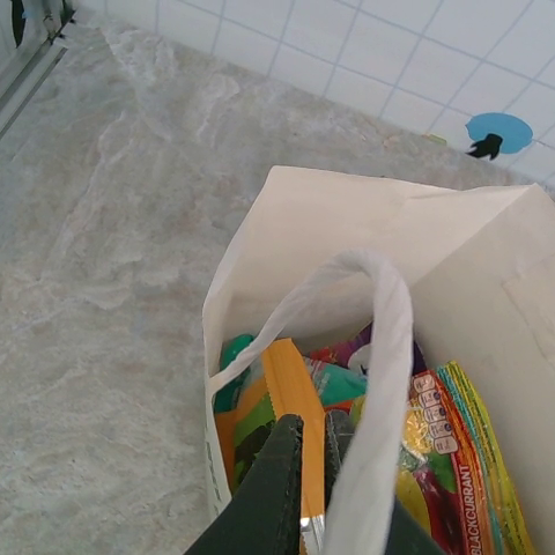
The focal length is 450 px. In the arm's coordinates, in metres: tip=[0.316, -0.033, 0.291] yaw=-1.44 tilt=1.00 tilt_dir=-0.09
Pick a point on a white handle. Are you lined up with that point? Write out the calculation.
White handle: pixel (360, 511)
Going straight down, the gripper lands at: (197, 493)
Offset right in the picture ~ -0.005 m, after correcting for the viewing angle (in raw pixels, the point is right of the landing spot)
Offset up in the picture ~ -0.014 m
Picture right, in the arm's axes = (cos(yaw), sin(yaw)) = (cos(-1.44), sin(-1.44)) = (0.130, -0.991)
Picture up, in the arm's axes = (-sin(yaw), cos(yaw)) = (0.991, 0.130)
Move = offset right * picture right + offset up * picture up = -0.005 * (0.130, -0.991) + (-0.014) * (0.991, 0.130) = (-0.015, 0.003) m
Target = tip + move = (0.316, -0.033) + (-0.015, 0.003) = (0.301, -0.030) m
Length of the move = sqrt((-0.015)**2 + 0.003**2) = 0.015 m
Lined up (within 0.02 m)? 0.015 < 0.02, so yes
